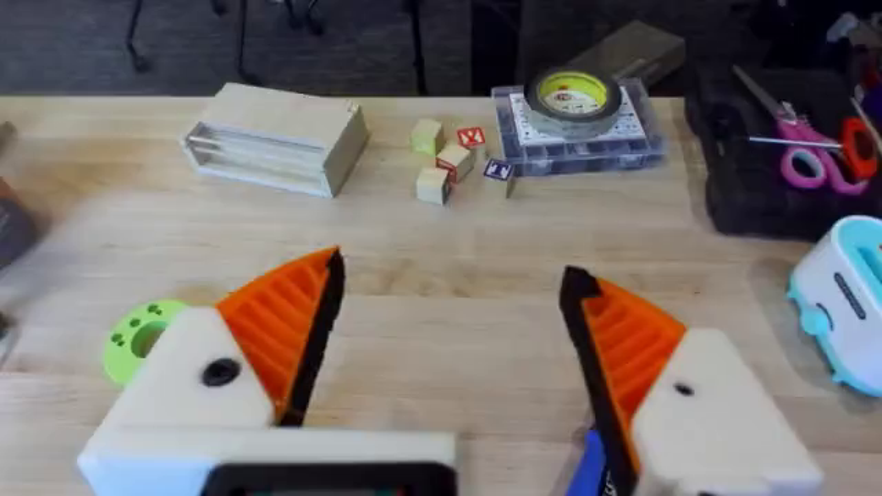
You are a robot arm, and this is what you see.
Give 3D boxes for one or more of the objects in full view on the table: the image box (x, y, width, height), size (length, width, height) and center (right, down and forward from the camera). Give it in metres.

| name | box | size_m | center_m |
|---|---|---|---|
| clear plastic organizer box | [491, 79, 176, 97] | [0.187, 0.131, 0.035] | [0.163, -0.143, 0.614] |

